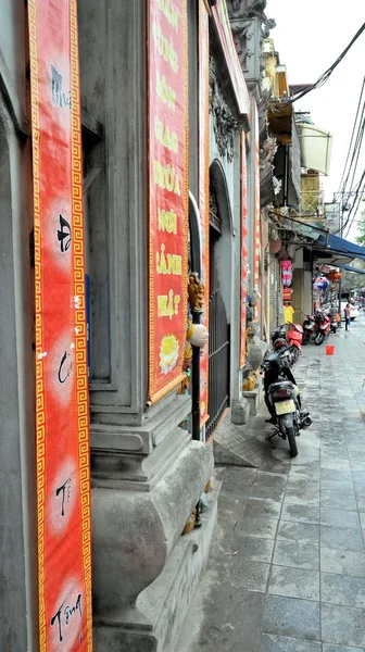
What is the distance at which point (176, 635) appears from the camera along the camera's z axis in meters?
3.11

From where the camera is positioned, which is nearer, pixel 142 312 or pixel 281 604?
pixel 142 312

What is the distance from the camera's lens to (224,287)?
25.4 ft

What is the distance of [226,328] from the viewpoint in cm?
762

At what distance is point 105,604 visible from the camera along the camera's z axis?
265cm

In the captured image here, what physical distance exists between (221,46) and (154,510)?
17.3 feet

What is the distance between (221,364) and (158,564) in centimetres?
491

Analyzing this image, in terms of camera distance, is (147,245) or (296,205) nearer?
(147,245)

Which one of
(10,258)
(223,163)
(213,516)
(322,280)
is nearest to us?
(10,258)

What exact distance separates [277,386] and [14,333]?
5.46m

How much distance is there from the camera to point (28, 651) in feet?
6.03

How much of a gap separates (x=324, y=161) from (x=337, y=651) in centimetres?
1932

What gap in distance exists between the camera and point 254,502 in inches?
206

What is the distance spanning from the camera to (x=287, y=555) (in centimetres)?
419

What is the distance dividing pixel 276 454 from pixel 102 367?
15.0ft

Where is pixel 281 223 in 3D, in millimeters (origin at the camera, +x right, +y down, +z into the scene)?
(3222, -3328, 16484)

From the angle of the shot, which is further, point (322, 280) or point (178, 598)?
point (322, 280)

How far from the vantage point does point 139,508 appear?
2.54 m

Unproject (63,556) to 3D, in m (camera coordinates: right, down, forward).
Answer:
(-0.47, 0.91, 2.01)

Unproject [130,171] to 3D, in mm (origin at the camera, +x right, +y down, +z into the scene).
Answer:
(-264, -791, 2598)

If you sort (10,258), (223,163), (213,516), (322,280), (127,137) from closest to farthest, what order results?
1. (10,258)
2. (127,137)
3. (213,516)
4. (223,163)
5. (322,280)

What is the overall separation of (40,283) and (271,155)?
1061 cm

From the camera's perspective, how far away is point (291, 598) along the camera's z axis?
3.60m
